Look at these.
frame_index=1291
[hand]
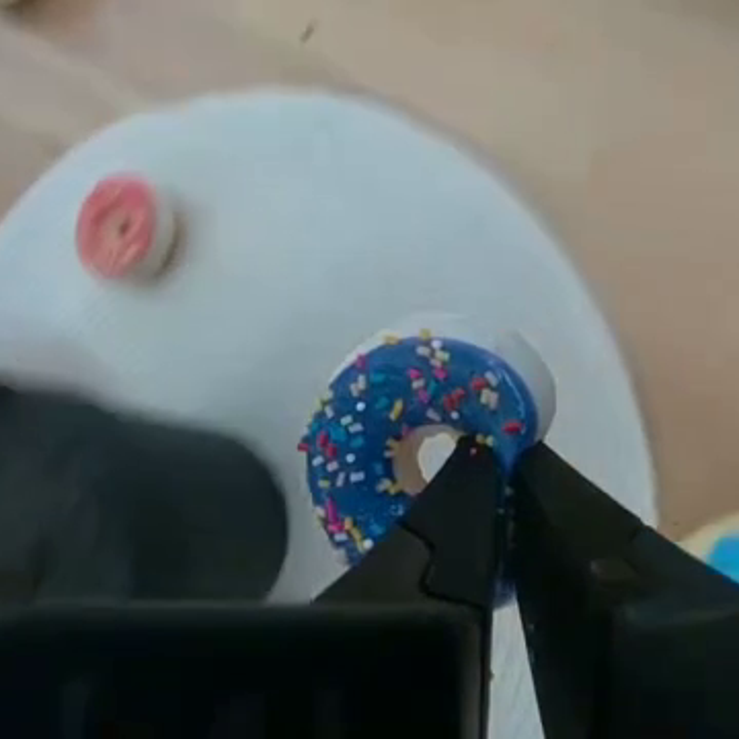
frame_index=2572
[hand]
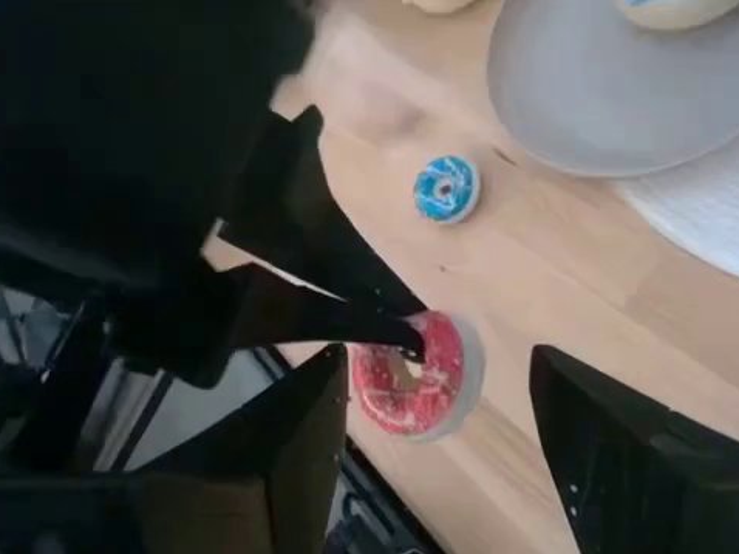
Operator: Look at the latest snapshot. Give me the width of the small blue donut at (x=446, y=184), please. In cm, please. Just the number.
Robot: 4.7
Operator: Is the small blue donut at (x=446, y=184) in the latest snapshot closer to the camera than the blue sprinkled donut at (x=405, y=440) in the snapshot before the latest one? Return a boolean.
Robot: false
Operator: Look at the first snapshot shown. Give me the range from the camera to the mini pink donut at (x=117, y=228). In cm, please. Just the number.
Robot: 28.6
